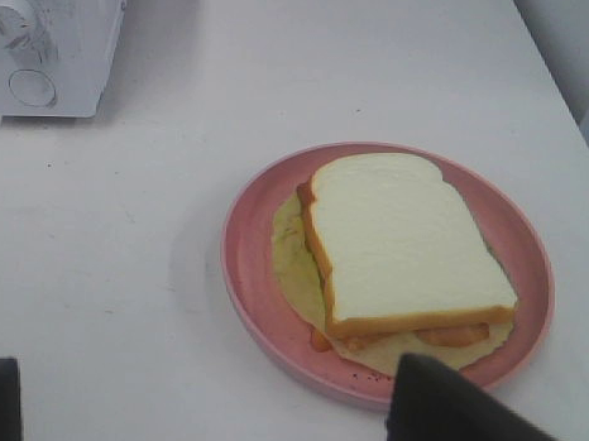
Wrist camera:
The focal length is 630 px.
Side of the pink plate at (250, 267) with respect to the end effector: left or right? -> Right
Measure how far the sandwich at (402, 250) is from the gripper's fingertips. Roughly is fine. -> 29 centimetres
Along the tool's pointing axis, how far past the tip is the pink plate at (250, 267)? Roughly is fine. -> 29 centimetres
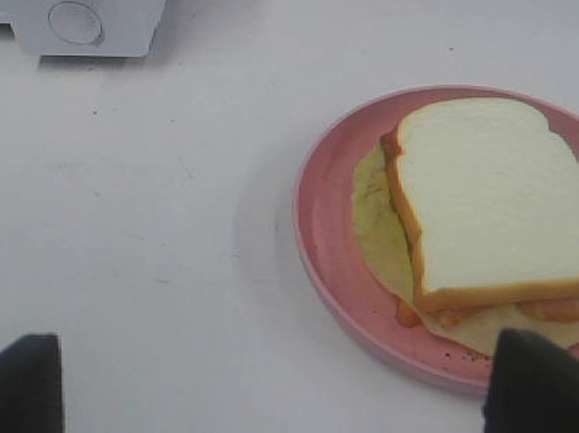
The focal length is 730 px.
Side of the square white-bread sandwich at (508, 216) with respect to the end effector: left or right? -> Right
Measure how far the round pink plate at (324, 213) is from the gripper's fingertips. Roughly is fine. -> 32 centimetres
Along the tool's pointing axis, how far past the tip is the square white-bread sandwich at (508, 216)? Roughly is fine. -> 25 centimetres
